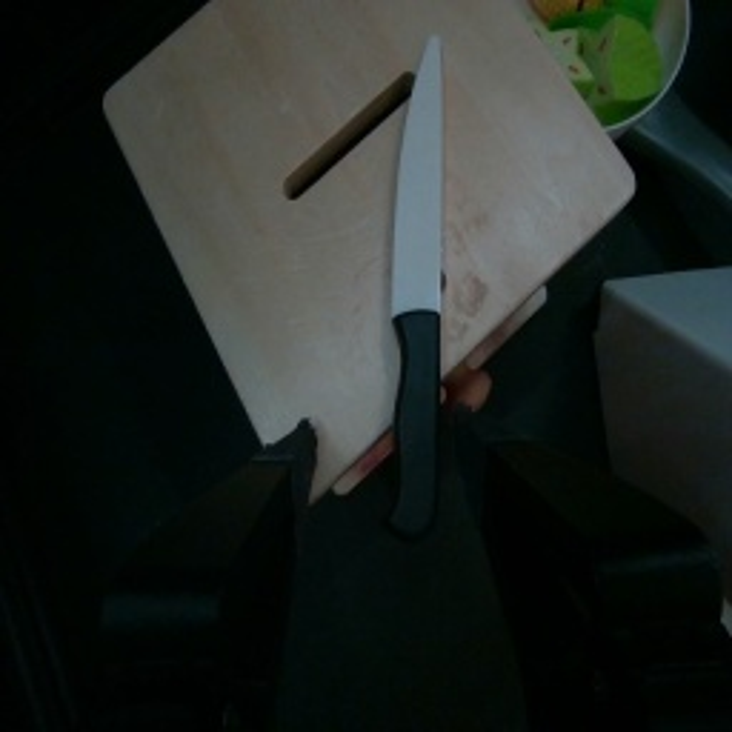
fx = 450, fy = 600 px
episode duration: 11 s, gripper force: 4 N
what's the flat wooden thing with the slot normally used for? It's a cutting board, used as a surface for chopping food.
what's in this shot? A dim wrist-camera view of a black-handled knife lying over a light wooden board, with dark gripper fingers at the bottom and part of a bowl holding green items at the top right.
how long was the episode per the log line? 11 s
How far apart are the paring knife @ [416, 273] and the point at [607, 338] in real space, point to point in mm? About 151 mm
